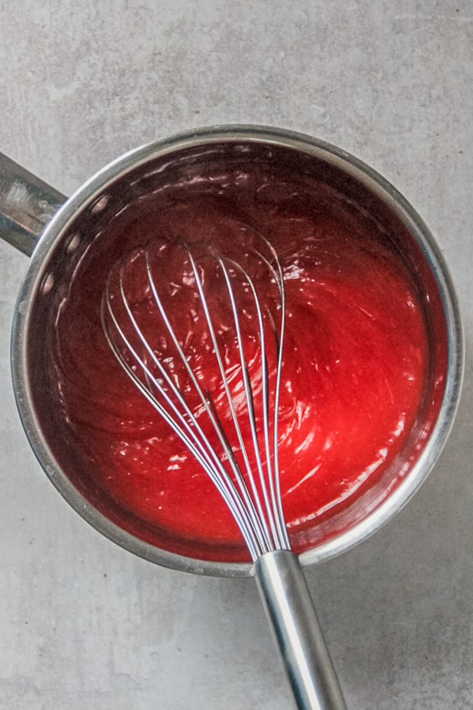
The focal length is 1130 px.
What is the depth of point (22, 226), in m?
0.417
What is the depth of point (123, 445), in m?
0.464
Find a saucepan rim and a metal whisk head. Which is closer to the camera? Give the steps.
Saucepan rim: pixel (174, 146), depth ~ 41.5 cm
Metal whisk head: pixel (209, 362), depth ~ 47.9 cm
Comparison: 41.5 < 47.9
Closer to the camera: saucepan rim
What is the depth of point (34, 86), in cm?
51.6
